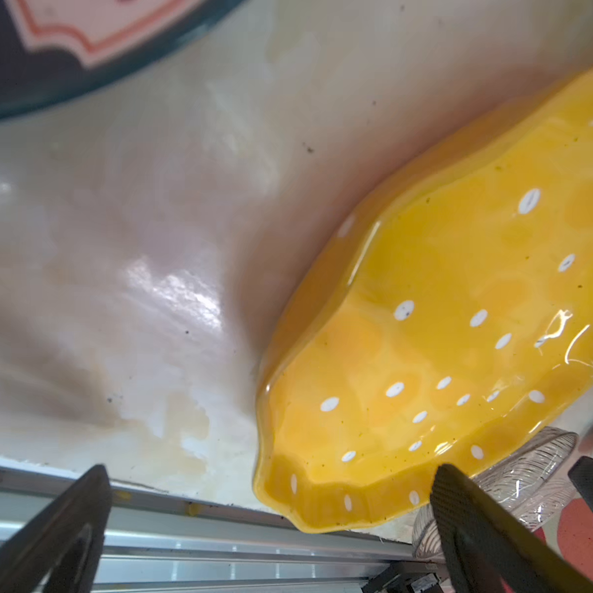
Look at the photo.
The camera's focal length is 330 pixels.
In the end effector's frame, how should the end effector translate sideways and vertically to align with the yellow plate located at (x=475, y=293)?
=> right 7.7 centimetres, then up 3.2 centimetres
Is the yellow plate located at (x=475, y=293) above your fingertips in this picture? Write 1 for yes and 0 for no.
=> 1
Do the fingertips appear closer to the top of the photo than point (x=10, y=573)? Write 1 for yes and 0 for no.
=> 1
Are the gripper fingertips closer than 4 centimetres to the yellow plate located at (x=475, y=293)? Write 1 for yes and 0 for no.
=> 0
